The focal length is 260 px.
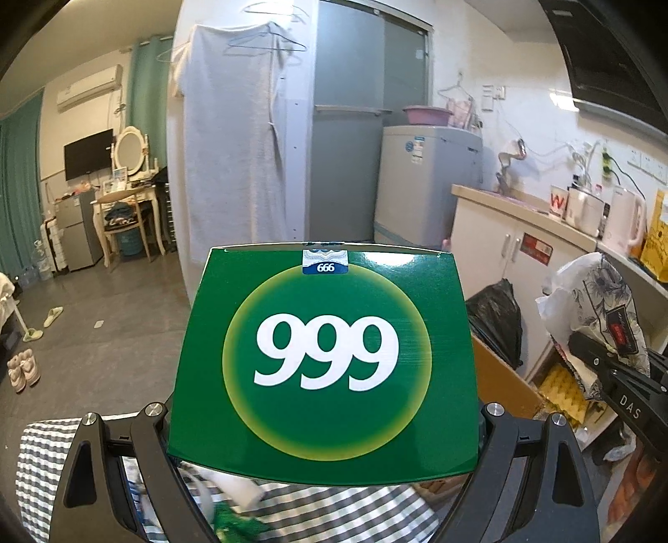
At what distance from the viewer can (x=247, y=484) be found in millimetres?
195

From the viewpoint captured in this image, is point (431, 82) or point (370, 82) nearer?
point (370, 82)

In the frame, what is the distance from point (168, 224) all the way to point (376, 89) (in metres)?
2.142

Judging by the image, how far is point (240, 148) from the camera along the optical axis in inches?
42.37

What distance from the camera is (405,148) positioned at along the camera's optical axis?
116.1 centimetres

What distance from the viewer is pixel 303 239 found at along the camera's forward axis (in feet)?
5.036

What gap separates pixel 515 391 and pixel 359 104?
1563 millimetres

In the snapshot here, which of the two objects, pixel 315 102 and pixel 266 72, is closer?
pixel 266 72

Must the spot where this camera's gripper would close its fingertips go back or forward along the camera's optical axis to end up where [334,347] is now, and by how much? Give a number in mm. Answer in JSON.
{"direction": "back", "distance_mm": 58}

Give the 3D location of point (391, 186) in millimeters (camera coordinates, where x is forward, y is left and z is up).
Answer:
(1368, -387, 571)

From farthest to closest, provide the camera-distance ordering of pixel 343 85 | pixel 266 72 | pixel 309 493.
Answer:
pixel 343 85 > pixel 266 72 > pixel 309 493

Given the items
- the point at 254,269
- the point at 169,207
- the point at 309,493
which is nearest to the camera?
the point at 254,269

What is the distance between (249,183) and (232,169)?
0.115 meters

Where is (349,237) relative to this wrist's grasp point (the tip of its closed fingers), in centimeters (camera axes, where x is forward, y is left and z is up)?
(152.1, -16.7, 35.3)

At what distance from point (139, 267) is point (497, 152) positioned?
2.899 metres

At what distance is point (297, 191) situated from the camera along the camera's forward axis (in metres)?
1.369

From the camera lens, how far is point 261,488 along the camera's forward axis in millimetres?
205

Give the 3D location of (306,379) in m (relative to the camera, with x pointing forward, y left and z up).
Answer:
(0.068, 0.005, -0.026)

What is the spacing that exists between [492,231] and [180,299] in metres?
1.808

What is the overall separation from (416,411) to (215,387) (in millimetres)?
57

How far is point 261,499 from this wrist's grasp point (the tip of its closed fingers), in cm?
20.9

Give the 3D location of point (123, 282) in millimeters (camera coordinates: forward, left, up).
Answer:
(1688, 1691, 30)

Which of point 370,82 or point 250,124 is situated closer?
point 250,124

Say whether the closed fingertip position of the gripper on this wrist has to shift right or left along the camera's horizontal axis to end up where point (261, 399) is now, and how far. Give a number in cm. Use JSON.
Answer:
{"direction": "left", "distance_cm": 1.7}

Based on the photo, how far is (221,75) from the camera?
0.850 meters

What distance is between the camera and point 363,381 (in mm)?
67

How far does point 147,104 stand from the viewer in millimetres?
1687
